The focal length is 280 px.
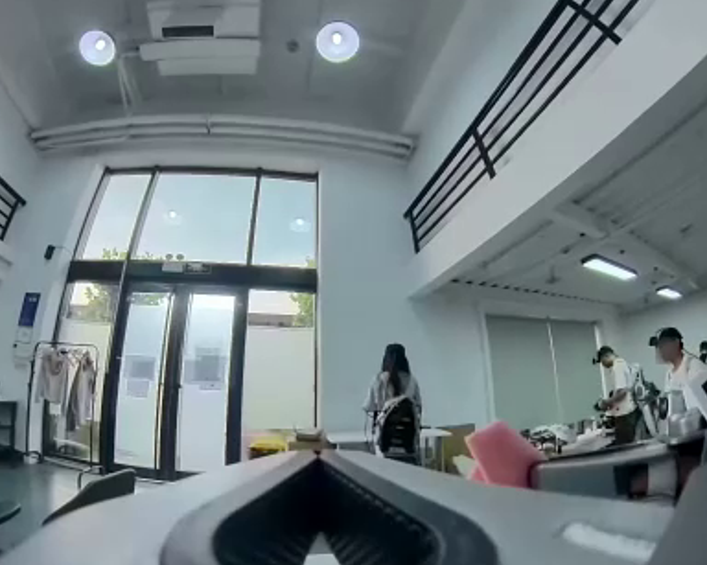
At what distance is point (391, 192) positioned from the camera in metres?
4.157

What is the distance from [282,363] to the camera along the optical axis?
10.054ft

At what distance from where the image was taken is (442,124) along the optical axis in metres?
3.382

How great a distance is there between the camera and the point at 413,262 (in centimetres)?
346.1

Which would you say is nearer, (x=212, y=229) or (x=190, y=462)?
(x=190, y=462)

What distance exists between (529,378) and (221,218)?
498.8 centimetres

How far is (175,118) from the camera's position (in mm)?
3123

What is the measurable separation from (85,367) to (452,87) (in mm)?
5301

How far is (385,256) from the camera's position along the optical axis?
12.095 feet

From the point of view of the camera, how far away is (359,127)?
409.9 cm

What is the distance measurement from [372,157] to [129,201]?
369.6cm

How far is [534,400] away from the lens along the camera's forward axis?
11.991ft

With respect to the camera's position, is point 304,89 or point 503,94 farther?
point 304,89

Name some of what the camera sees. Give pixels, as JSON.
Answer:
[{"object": "cloth", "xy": [499, 453]}]

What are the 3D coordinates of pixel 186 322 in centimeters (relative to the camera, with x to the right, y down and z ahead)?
(-194.8, 44.8, 289.0)

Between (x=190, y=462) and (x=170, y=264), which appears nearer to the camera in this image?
(x=190, y=462)

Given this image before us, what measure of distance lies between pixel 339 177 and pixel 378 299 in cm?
190.7

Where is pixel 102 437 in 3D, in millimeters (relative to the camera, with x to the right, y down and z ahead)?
(-2720, 1648, 2022)
